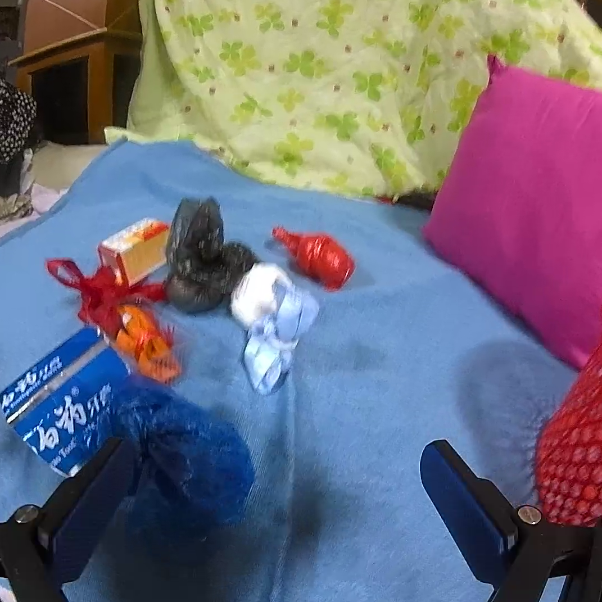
the red knotted bag at 320,257 grasp width - 5cm.
camera proximity the knotted black bag at 202,268 vs the green floral quilt at 325,54 - The knotted black bag.
the red knotted bag at 320,257 distance from the knotted black bag at 202,268 - 15cm.
